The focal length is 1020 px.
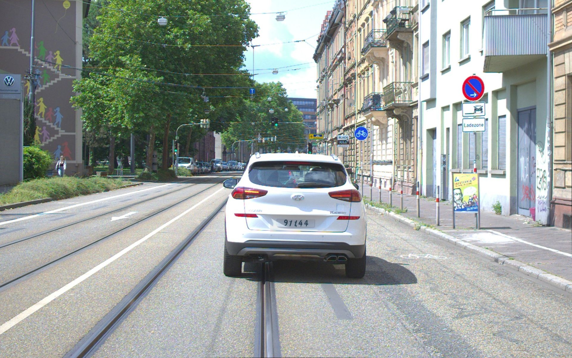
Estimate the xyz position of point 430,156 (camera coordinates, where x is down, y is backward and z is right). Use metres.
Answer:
(-0.79, -43.12, 6.16)

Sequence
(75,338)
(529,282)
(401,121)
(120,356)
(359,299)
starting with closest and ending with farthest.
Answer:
(120,356) < (75,338) < (359,299) < (529,282) < (401,121)

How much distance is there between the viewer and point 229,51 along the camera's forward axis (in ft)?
256

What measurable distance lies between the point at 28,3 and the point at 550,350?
72491 mm

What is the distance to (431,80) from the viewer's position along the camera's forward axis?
41607 millimetres

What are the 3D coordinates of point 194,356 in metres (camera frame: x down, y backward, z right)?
(1.39, -7.87, -0.69)

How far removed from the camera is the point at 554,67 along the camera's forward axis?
24.3 meters

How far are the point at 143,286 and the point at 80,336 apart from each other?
350 centimetres

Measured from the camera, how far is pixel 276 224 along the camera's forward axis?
486 inches

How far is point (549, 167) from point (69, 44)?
190ft

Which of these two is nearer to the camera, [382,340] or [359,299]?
[382,340]

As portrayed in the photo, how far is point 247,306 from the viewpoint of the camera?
10.7 metres

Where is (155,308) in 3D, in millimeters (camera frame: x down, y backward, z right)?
(1371, -10645, -1338)

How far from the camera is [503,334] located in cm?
932

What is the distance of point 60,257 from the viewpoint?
50.7ft

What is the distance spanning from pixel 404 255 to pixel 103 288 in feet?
22.5

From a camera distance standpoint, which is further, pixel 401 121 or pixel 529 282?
pixel 401 121

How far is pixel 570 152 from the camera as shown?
23042 millimetres

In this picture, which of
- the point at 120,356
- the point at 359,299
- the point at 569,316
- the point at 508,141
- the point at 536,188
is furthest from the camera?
the point at 508,141

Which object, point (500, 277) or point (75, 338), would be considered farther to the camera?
point (500, 277)

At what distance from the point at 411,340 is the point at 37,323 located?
3396 millimetres

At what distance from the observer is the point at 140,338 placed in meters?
8.78

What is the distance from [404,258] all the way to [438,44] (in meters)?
24.2
